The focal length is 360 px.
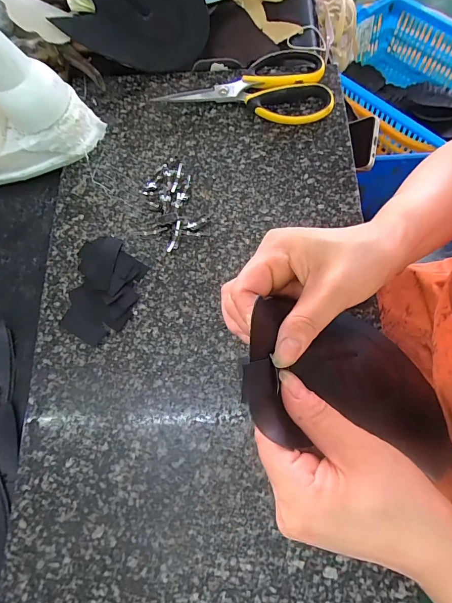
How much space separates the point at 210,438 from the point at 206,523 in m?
0.07

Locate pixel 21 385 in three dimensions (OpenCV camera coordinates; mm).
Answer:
(-207, 85, 388)

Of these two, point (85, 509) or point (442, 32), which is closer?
point (85, 509)

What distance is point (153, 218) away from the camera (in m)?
0.41

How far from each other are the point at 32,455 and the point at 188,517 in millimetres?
157

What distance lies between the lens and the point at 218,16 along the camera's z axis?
1.608 feet

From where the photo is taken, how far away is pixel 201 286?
38.1 centimetres

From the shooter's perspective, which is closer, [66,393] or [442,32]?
[66,393]

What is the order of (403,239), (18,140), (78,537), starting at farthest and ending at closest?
(18,140) → (78,537) → (403,239)

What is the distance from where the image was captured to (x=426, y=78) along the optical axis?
123.0cm

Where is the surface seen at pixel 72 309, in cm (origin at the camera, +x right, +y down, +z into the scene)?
(-15.7, 0.8, 38.9)

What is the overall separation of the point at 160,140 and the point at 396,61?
4.161 feet

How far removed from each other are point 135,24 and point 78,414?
1.565 ft

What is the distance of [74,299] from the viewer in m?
0.39

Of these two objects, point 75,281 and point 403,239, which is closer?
point 403,239

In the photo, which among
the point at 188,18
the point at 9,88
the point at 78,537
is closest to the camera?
the point at 78,537

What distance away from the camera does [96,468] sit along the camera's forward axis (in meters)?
0.34

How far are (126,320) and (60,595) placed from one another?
23.6 centimetres

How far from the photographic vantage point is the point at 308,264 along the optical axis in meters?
0.22

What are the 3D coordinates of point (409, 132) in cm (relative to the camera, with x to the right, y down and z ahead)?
(51.9, -47.9, 97.9)

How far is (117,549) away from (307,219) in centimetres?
35.8

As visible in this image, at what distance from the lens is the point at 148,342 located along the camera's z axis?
371mm

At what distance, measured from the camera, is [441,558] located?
6.70 inches
